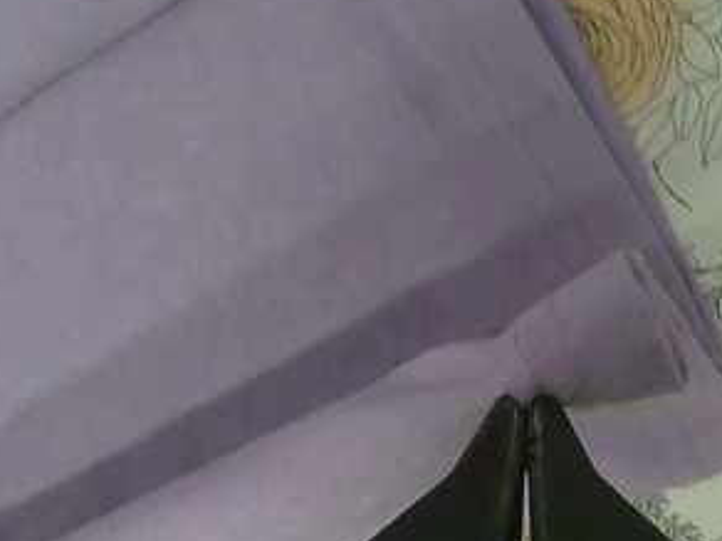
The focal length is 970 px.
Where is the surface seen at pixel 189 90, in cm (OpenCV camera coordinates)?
(-3.3, -3.6, 20.4)

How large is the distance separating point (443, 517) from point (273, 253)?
128 millimetres

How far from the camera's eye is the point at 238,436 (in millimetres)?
240

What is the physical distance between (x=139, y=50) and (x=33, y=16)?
0.070 feet

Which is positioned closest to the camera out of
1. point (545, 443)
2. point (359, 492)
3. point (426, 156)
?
point (545, 443)

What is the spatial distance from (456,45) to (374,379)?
7.9 centimetres

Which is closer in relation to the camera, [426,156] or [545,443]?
[545,443]

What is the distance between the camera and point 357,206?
20.7 cm

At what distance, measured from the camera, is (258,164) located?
8.17 inches

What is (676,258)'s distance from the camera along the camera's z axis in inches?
7.70

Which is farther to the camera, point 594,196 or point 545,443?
point 594,196

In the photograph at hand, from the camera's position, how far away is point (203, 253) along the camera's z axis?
0.723 ft

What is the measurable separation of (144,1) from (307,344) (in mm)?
79

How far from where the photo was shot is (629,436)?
21.1cm

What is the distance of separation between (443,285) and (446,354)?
0.016 meters

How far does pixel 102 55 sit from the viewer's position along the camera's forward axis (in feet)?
0.672

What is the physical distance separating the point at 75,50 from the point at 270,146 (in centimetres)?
4.2

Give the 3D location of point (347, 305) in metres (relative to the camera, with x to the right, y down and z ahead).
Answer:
(-0.002, 0.008, 0.218)

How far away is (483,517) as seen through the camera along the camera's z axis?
0.306 ft

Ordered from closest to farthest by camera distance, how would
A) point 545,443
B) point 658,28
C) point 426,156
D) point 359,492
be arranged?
1. point 545,443
2. point 658,28
3. point 426,156
4. point 359,492

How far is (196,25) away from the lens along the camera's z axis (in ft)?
0.648

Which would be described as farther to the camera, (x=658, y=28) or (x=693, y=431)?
(x=693, y=431)

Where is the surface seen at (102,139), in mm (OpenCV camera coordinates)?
(-52, -27, 213)
